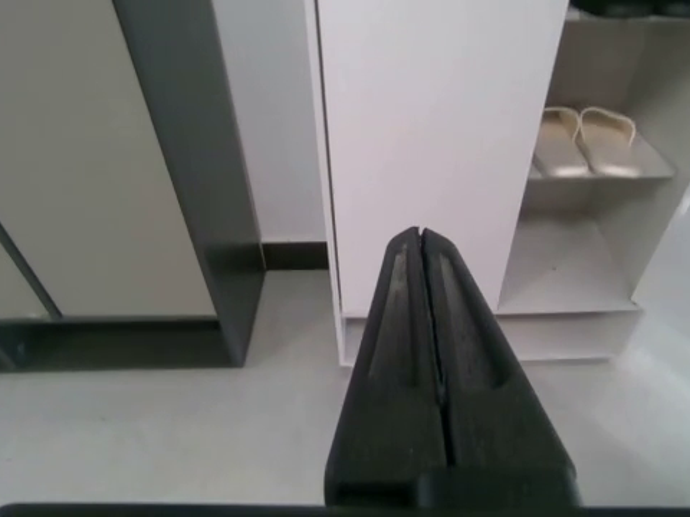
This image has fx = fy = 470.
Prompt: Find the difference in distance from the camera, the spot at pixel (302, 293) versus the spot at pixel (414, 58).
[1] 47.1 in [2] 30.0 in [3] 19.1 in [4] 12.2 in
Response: [3] 19.1 in

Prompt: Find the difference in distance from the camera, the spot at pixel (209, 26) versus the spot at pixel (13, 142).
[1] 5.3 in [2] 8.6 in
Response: [1] 5.3 in

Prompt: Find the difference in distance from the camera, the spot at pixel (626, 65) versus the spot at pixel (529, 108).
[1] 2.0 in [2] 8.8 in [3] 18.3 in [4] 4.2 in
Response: [2] 8.8 in

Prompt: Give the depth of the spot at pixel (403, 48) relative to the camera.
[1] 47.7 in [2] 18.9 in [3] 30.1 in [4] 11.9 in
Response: [2] 18.9 in

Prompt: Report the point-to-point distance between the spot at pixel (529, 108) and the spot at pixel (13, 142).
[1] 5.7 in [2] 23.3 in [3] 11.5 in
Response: [2] 23.3 in

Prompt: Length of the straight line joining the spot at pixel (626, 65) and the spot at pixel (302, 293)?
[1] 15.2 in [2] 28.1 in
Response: [2] 28.1 in

